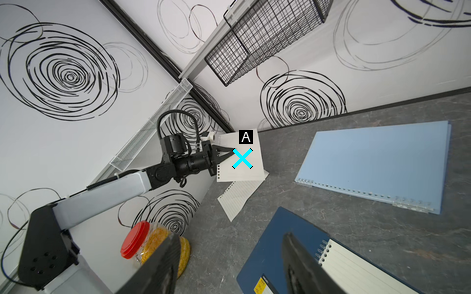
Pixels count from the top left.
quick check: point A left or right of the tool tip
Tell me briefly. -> Hmm, right.
